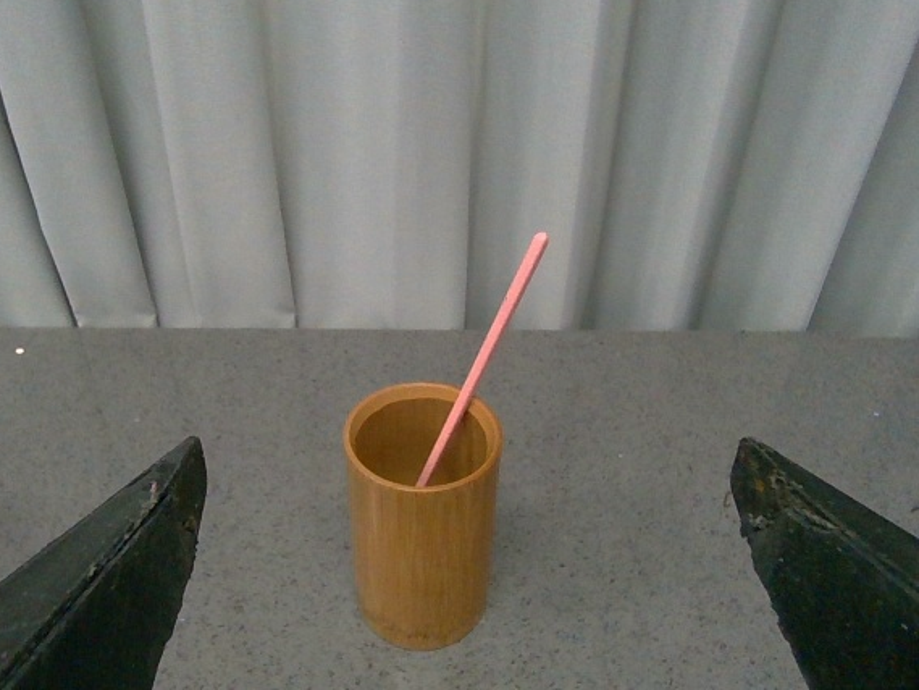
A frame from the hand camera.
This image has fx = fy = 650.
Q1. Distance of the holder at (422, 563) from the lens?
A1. The holder sits about 318 mm away.

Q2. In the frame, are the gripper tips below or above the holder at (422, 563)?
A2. In the frame, the gripper tips are above the holder at (422, 563).

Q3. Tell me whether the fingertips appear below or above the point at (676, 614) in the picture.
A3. In the picture, the fingertips are above the point at (676, 614).

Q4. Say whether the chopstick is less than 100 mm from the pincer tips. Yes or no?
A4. No.

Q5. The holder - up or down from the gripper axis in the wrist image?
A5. Move the hand down.

